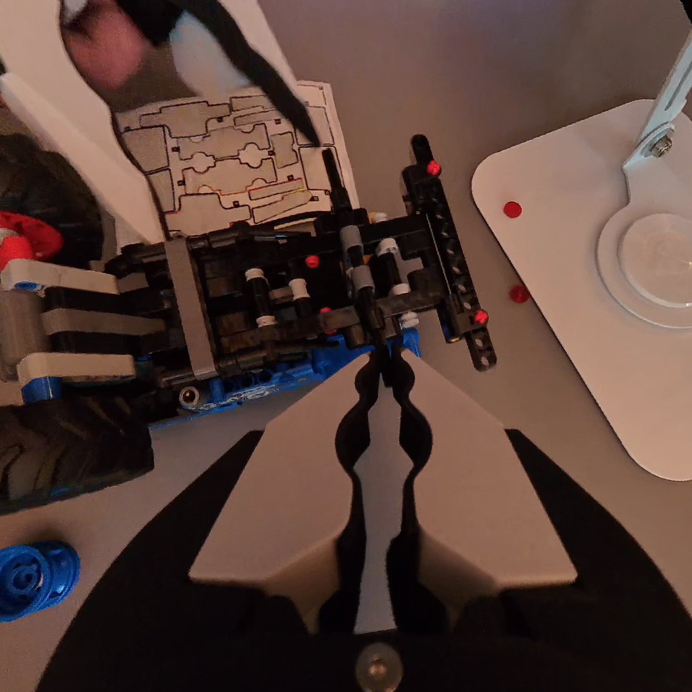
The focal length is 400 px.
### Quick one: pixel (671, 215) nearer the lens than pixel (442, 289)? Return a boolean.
false

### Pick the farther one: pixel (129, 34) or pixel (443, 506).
pixel (129, 34)

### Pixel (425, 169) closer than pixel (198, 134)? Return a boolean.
true

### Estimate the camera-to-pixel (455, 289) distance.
about 6 inches

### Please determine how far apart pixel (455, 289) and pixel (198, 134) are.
about 8 inches

